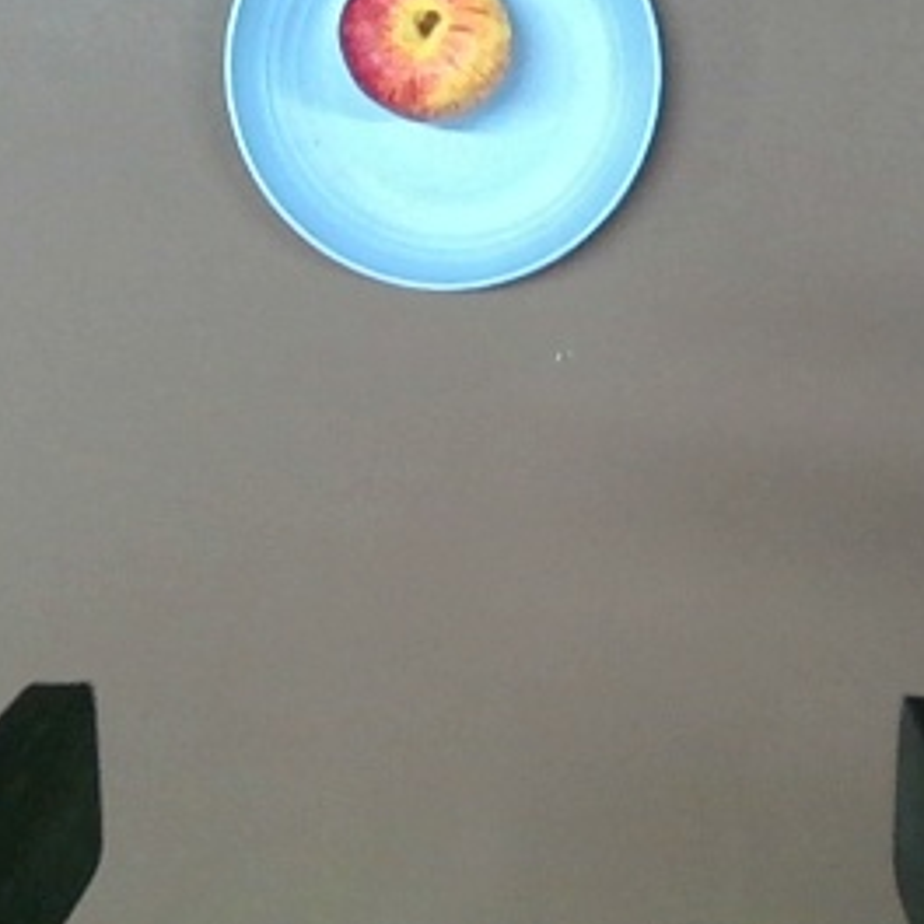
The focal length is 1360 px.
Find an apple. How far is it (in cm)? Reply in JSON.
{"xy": [421, 19], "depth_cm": 57.3}
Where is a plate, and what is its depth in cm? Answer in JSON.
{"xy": [453, 204], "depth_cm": 63.5}
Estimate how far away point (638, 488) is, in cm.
66.0
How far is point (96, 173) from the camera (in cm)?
65.3
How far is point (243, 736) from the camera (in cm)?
68.7
